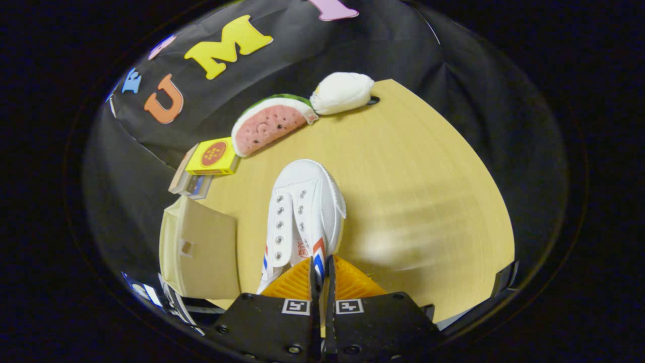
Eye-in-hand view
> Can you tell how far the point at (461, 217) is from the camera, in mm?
187 millimeters
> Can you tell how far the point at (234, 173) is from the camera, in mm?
520 millimeters
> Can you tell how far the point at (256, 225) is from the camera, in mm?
347 millimeters
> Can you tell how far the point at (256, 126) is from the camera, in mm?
416 millimeters
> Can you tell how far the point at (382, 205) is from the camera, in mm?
260 millimeters
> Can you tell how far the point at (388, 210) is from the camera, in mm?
251 millimeters
